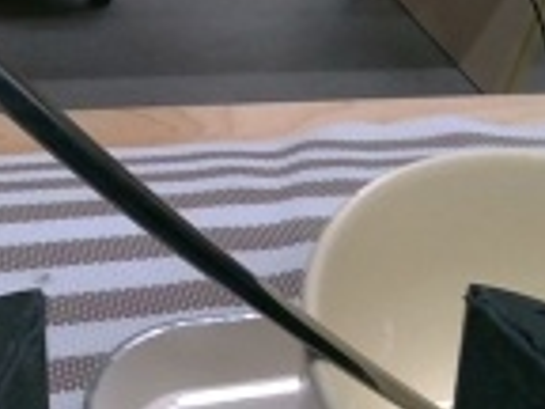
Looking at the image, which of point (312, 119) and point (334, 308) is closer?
point (334, 308)

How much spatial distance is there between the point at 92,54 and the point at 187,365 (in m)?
1.446

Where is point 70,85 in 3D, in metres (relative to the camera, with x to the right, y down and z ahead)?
(-0.365, -0.212, 1.470)

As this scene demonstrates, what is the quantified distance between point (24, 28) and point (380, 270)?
1.574 metres

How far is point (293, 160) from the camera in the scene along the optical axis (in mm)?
316

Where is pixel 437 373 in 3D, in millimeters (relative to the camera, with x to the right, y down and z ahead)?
(37, 39, 191)

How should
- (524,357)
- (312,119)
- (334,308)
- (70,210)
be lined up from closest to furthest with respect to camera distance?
(524,357) → (334,308) → (70,210) → (312,119)

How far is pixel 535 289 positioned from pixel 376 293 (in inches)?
1.77

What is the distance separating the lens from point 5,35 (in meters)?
1.576

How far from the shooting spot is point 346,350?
132 mm

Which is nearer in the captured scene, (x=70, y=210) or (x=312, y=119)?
(x=70, y=210)

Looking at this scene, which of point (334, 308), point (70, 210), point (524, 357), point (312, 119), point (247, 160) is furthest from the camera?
point (312, 119)

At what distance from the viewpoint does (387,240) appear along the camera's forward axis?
6.69 inches

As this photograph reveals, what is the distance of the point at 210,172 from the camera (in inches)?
11.63

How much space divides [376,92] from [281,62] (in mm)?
193

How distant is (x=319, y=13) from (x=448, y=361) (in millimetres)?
1740

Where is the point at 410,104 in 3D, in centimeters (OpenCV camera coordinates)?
(6.0, -4.3, 38.3)

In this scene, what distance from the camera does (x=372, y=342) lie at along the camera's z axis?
172 millimetres

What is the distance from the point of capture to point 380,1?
197.0cm

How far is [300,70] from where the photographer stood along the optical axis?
164.8cm

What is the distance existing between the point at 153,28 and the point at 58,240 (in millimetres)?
1511

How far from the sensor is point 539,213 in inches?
7.40
